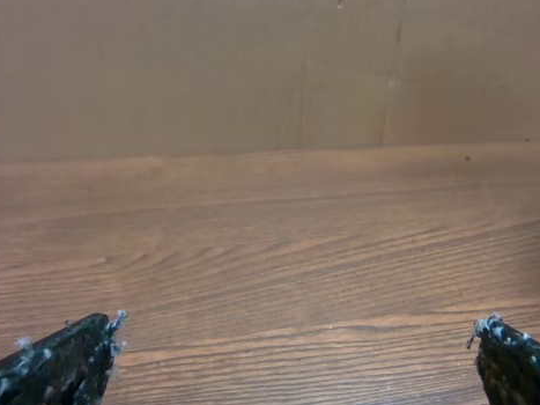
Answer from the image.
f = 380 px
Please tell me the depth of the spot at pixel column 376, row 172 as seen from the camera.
55.7 cm
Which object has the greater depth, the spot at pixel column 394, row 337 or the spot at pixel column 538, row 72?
the spot at pixel column 538, row 72
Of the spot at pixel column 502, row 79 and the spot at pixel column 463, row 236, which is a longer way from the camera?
the spot at pixel column 502, row 79
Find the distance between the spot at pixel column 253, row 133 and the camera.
61.1 cm
